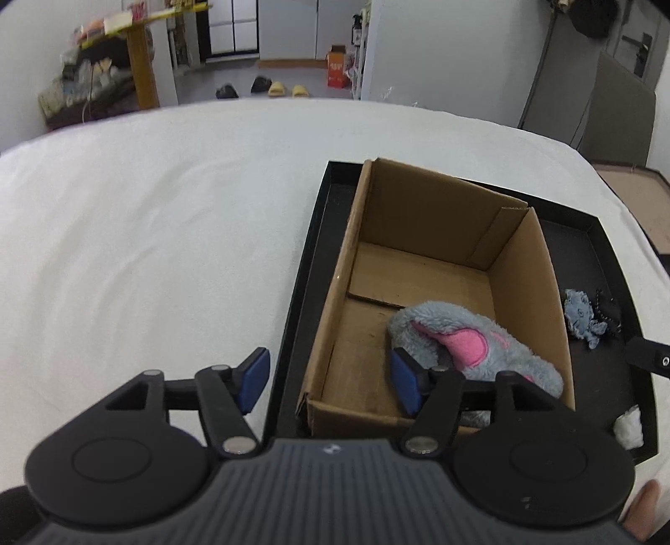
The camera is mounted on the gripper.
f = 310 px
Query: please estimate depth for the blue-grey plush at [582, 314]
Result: 10.0 inches.
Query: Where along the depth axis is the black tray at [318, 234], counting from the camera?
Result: 12.8 inches.
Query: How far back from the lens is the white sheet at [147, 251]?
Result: 12.1 inches.
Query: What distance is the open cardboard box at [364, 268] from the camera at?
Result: 11.2 inches.
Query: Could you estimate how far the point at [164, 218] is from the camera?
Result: 13.5 inches.
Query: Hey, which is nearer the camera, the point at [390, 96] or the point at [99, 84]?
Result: The point at [99, 84].
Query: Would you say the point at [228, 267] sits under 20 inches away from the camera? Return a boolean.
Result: True
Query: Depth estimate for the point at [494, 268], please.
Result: 11.0 inches.
